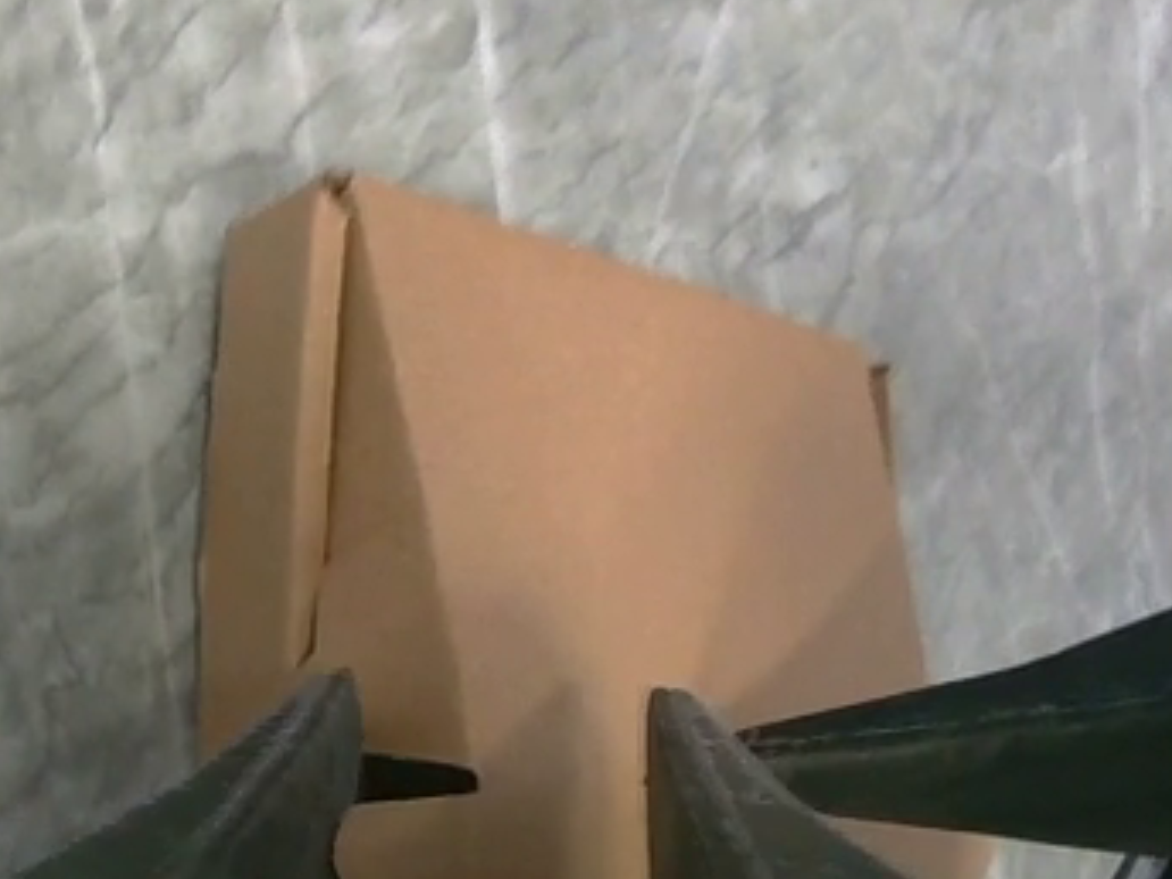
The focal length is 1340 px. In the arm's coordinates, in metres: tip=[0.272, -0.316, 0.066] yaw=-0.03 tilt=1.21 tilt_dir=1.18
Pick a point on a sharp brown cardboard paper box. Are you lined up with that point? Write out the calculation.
Sharp brown cardboard paper box: at (529, 478)
Spot straight below the gripper: (427, 716)
Gap right in the picture ≈ 0.017 m
Gap up in the picture ≈ 0.033 m
Picture right, in the arm's axes = (cos(yaw), sin(yaw)) = (cos(-0.03), sin(-0.03)) = (1.000, -0.030)
Picture up, in the arm's axes = (-sin(yaw), cos(yaw)) = (0.030, 1.000)
Move = gap right × picture right + gap up × picture up = 0.017 × (1.000, -0.030) + 0.033 × (0.030, 1.000) = (0.018, 0.032) m
Goal = tip + move = (0.272, -0.316) + (0.018, 0.032) = (0.290, -0.284) m
Length of the move = √(0.018² + 0.032²) = 0.037 m
Lined up (within 0.02 m)? 0.037 ≥ 0.02, so no
